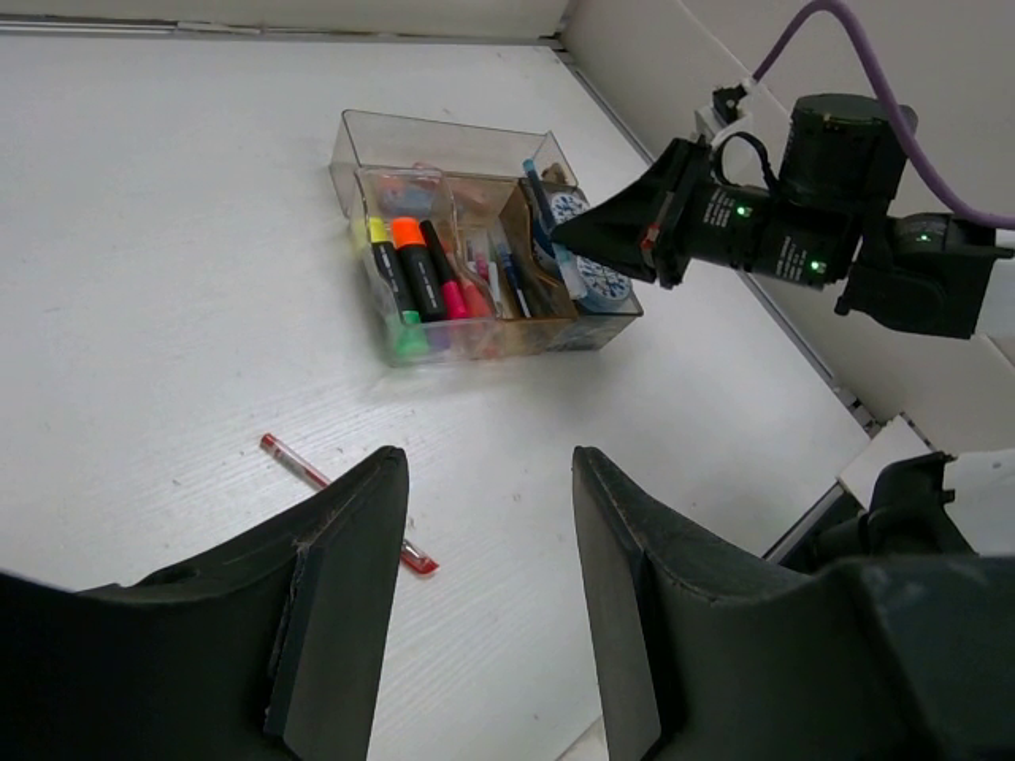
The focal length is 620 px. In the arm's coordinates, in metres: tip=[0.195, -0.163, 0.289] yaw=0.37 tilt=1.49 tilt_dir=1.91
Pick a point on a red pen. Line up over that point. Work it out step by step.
Red pen: at (414, 555)
Going straight down, the gripper lands at: (308, 661)
Gap right in the image ~ 0.059 m
Gap up in the image ~ 0.072 m
Image right, in the arm's axes = (cos(yaw), sin(yaw)) = (cos(0.37), sin(0.37)) = (0.932, 0.362)
Image up, in the arm's axes = (-sin(yaw), cos(yaw)) = (-0.362, 0.932)
Move = gap right * image right + gap up * image up = 0.059 * (0.932, 0.362) + 0.072 * (-0.362, 0.932) = (0.029, 0.088) m
Target = tip + move = (0.195, -0.163) + (0.029, 0.088) = (0.224, -0.075) m
Distance to move = sqrt(0.029**2 + 0.088**2) = 0.093 m
Lined up before moving (within 0.02 m)? 0.093 >= 0.02, so no
